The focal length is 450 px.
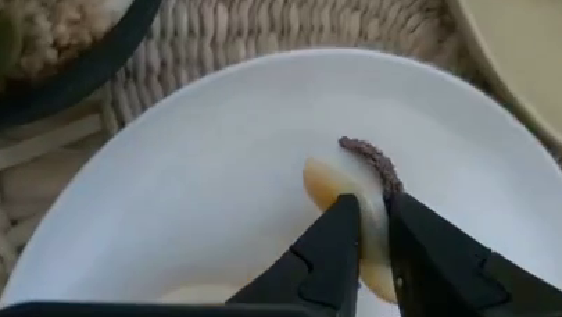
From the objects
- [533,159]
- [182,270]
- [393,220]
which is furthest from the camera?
[533,159]

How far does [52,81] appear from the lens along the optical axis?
0.310 ft

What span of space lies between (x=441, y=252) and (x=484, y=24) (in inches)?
5.45

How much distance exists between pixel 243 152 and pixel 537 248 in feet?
0.392

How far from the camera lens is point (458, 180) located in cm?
16.7

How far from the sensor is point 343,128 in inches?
6.11

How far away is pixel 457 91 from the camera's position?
0.152 meters

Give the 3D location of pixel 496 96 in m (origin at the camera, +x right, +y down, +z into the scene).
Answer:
(0.086, -0.025, 0.171)

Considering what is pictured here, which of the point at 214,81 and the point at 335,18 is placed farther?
the point at 335,18

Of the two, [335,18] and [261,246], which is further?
[335,18]

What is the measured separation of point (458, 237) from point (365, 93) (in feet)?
0.273

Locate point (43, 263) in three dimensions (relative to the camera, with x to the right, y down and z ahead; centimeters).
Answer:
(-6.1, 2.7, 12.2)

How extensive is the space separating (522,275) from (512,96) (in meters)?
0.108

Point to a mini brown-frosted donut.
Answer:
(354, 178)

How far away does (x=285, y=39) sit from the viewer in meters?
0.165

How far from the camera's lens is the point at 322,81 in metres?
0.149

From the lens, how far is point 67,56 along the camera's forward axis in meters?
0.095

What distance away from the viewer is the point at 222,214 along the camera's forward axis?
5.62 inches
